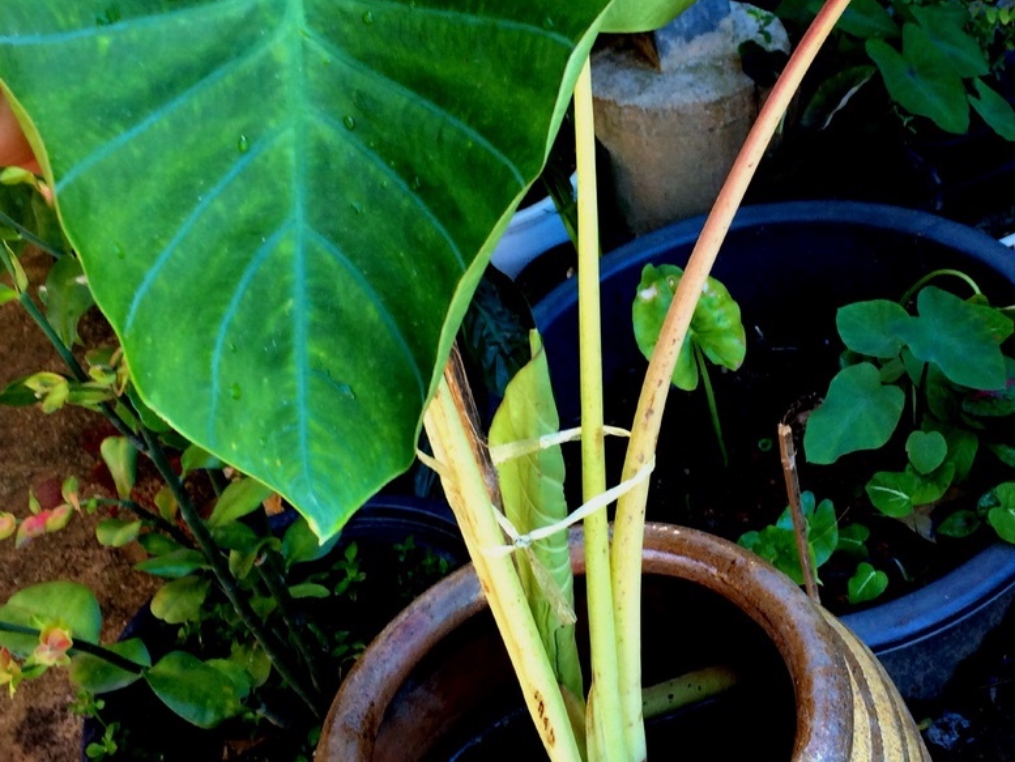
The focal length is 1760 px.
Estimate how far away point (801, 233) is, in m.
1.858
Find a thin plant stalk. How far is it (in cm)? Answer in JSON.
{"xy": [698, 279], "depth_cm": 114.3}
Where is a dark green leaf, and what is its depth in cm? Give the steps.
Pixel: (922, 80)
Endpoints: (878, 39), (966, 130)
Size in the image = √((966 - 878)² + (130 - 39)²) = 127 px
Real size ≈ 12.8 cm
Distance from the camera = focal length · real size / size in the image = 1760 · 12.8 / 127 = 177.4 cm
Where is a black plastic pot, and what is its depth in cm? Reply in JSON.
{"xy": [813, 289], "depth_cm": 189.3}
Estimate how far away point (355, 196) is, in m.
1.050
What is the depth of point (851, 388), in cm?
158.9
